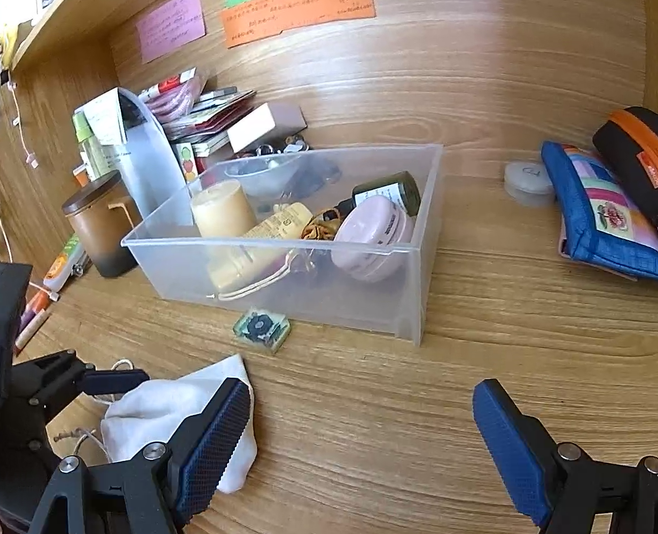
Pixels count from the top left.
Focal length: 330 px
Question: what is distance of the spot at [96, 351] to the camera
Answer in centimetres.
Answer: Approximately 26.0 cm.

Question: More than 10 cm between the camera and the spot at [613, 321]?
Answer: Yep.

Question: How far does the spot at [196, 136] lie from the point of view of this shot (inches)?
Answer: Approximately 14.7 in.

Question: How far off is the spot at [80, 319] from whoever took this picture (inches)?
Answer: Approximately 12.3 in.

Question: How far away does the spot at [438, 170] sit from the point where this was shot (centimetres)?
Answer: Approximately 23.0 cm.

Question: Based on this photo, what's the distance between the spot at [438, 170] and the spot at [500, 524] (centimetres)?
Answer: Approximately 23.2 cm.

